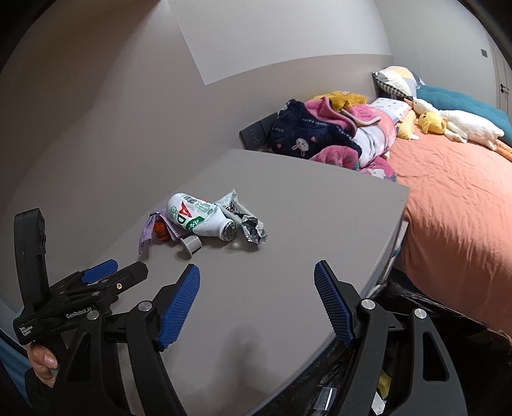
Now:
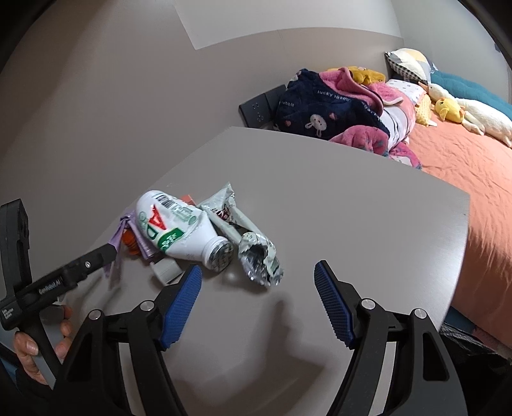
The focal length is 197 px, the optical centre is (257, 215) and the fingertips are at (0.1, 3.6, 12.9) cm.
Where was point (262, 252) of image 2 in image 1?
[254, 223]
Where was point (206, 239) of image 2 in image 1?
[220, 220]
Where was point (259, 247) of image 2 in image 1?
[252, 222]
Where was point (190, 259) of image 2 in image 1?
[208, 234]
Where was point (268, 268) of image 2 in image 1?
[258, 233]
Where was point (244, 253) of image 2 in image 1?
[244, 223]
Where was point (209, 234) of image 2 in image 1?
[222, 217]
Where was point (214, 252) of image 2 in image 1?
[225, 227]
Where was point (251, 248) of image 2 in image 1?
[248, 221]
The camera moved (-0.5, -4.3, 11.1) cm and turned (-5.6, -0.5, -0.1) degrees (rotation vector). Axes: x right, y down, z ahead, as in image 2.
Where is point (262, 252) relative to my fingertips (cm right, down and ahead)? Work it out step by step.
Same point in image 1: (254, 223)
Lens distortion: small
Without the rotation = (254, 223) rotated by (5.6, 0.5, 0.1) degrees = (256, 204)
Disparity in y = 204 − 252 = -48 px
Pixels from centre = 204 − 215 = -11 px
Depth = (focal length × move down − pixels from centre × move ahead) ÷ disparity = (197 × (-4.3) − (-11) × 11.1) ÷ (-48) = (-847.1 − (-122.1)) ÷ (-48) = -725 ÷ (-48) = 15.1 cm
Right of the camera = (x − centre x) × depth ÷ focal length = (262 − 257) × 15.1 ÷ 197 = 0.4 cm
Down from the camera = (y − centre y) × depth ÷ focal length = (252 − 215) × 15.1 ÷ 197 = 2.8 cm
Offset = (right, down, depth) − fingertips = (0.4, 2.8, 15.1) − (0.1, 3.6, 12.9) = (0.3, -0.8, 2.2) cm
Between the fingers? no
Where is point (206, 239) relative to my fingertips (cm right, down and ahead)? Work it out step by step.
Same point in image 1: (220, 220)
Lens distortion: small
Without the rotation = (220, 220) rotated by (5.6, 0.5, 0.1) degrees = (222, 201)
Disparity in y = 201 − 239 = -38 px
Pixels from centre = 201 − 215 = -14 px
Depth = (focal length × move down − pixels from centre × move ahead) ÷ disparity = (197 × (-4.3) − (-14) × 11.1) ÷ (-38) = (-847.1 − (-155.4)) ÷ (-38) = -691.7 ÷ (-38) = 18.2 cm
Right of the camera ≈ -4.9 cm
Down from the camera ≈ 2.3 cm
Offset = (right, down, depth) − fingertips = (-4.9, 2.3, 18.2) − (0.1, 3.6, 12.9) = (-5.0, -1.3, 5.3) cm
Between the fingers? no
